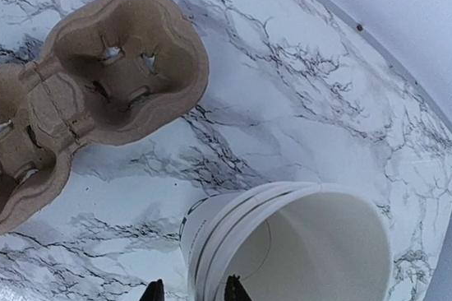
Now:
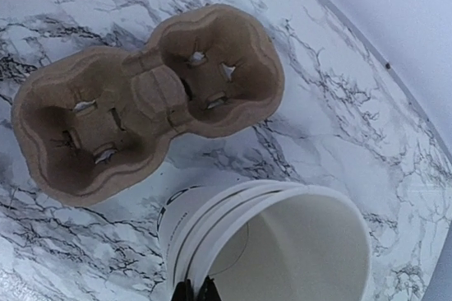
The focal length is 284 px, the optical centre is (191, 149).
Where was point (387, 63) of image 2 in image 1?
[358, 25]
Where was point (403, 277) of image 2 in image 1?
[404, 265]
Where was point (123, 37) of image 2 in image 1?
[35, 47]
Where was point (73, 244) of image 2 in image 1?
[13, 270]
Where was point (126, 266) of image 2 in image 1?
[67, 289]
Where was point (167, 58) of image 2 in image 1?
[75, 62]
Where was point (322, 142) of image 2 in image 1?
[280, 127]
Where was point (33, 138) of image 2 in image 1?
out of view
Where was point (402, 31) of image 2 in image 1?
out of view
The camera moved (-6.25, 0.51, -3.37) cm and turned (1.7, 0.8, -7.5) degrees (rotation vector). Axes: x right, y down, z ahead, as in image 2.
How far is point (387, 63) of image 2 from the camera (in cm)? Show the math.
Same point in image 1: (358, 25)
Lens distortion: too large to triangulate
Depth ≈ 33.4 cm
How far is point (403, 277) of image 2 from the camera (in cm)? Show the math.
Same point in image 1: (404, 265)
Lens distortion: too large to triangulate
Depth ≈ 31.0 cm
